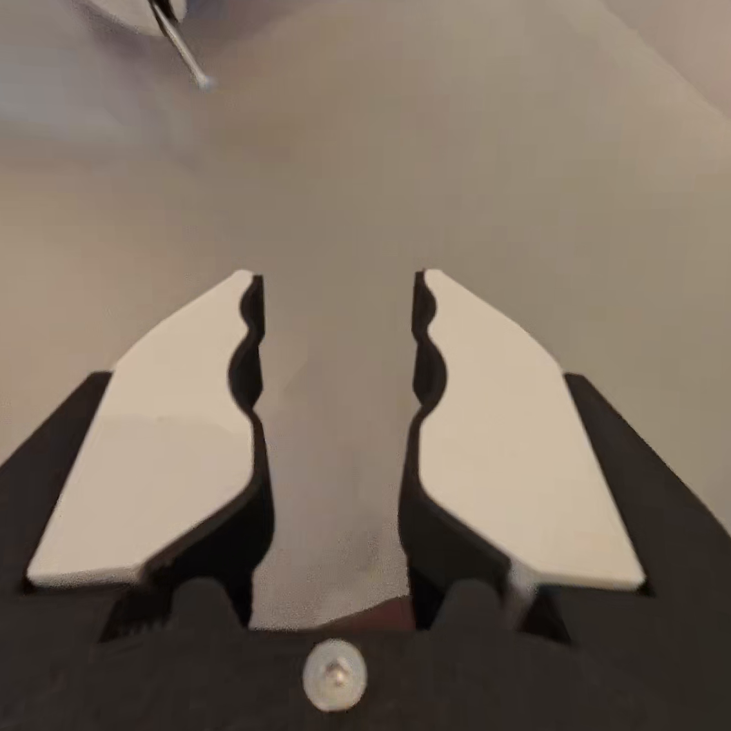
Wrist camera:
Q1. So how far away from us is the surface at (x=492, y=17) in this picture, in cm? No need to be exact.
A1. about 28 cm

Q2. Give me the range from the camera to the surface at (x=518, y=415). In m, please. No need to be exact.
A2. about 0.09 m

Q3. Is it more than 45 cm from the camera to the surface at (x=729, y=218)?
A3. no

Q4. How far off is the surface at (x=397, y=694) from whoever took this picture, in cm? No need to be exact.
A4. about 5 cm

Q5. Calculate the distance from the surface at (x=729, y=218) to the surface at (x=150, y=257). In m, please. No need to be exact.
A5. about 0.28 m

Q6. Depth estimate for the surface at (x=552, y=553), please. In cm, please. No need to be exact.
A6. about 7 cm

